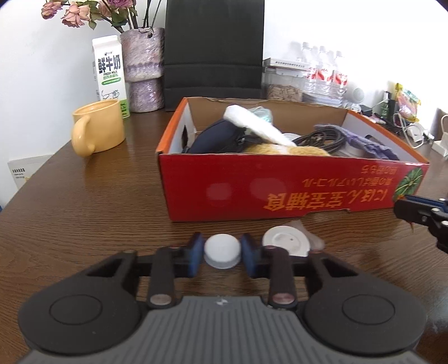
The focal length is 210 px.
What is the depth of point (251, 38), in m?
0.43
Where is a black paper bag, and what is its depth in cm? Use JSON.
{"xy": [214, 53], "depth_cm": 45.4}
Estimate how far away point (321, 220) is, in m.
0.20
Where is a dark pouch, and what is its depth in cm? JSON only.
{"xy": [216, 137], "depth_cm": 19.5}
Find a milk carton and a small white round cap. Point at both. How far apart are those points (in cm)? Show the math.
Milk carton: at (111, 76), depth: about 41.4 cm
Small white round cap: at (222, 253), depth: about 13.3 cm
Offset across the image: about 42.4 cm
Depth offset = 41.4 - 13.3 = 28.1 cm
Straight-line distance = sqrt(offset across the image^2 + depth offset^2) = sqrt(42.4^2 + 28.1^2) = 50.9 cm
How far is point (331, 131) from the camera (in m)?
0.27
